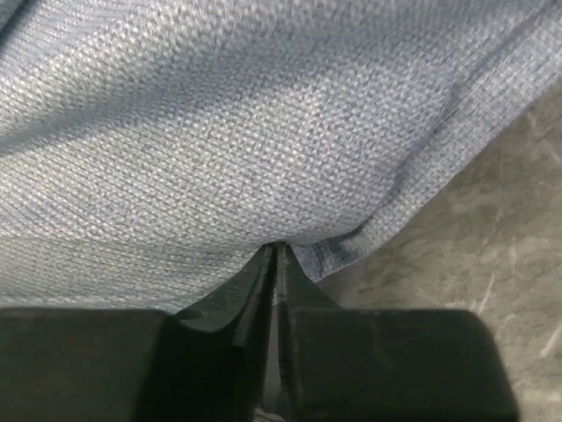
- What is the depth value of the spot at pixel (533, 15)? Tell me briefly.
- 119 mm or so.
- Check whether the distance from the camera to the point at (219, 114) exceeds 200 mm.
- no
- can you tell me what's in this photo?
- a close-up of a gripper with dark fingers at the edge of a greyish-blue woven cloth, lying on a mottled brown-grey surface.
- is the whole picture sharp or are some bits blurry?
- it's a bit soft overall, with the weave in the middle fairly clear and the dark shapes at the bottom blurry.
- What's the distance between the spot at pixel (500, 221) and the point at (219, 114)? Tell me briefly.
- Roughly 208 mm in a straight line.
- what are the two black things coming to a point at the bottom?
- the gripper's fingers
